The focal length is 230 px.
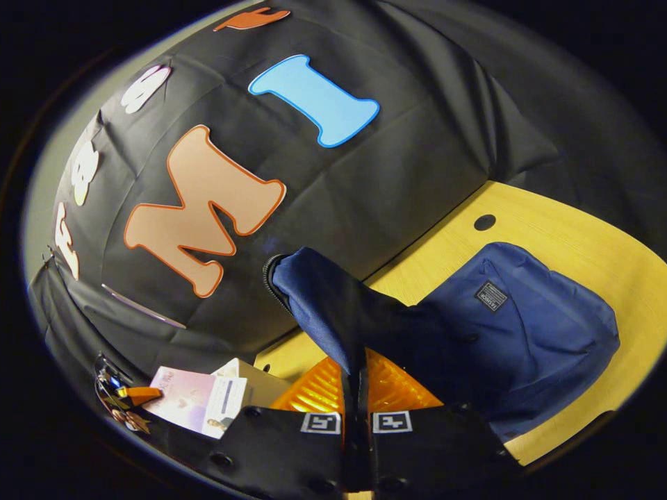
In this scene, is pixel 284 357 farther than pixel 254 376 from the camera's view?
Yes

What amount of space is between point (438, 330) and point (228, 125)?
0.592 metres

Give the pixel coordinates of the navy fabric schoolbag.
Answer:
(524, 334)

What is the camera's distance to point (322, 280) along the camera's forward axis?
152 millimetres

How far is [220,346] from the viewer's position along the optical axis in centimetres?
61.3

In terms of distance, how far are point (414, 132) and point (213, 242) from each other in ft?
1.795

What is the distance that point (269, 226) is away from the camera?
478mm

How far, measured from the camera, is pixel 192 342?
59.5cm

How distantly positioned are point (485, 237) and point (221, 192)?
588 mm

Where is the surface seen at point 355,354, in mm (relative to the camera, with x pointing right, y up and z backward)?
(12, -71, -119)

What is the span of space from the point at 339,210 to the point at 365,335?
0.378 metres

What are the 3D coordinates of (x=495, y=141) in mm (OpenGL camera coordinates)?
(421, 342, -411)

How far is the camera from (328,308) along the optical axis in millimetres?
133

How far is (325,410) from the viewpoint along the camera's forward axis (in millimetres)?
69

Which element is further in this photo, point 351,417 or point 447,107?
point 447,107

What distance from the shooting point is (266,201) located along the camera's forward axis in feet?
1.491

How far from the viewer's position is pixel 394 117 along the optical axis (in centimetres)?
40.5

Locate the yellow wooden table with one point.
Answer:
(607,257)

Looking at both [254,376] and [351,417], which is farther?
[254,376]
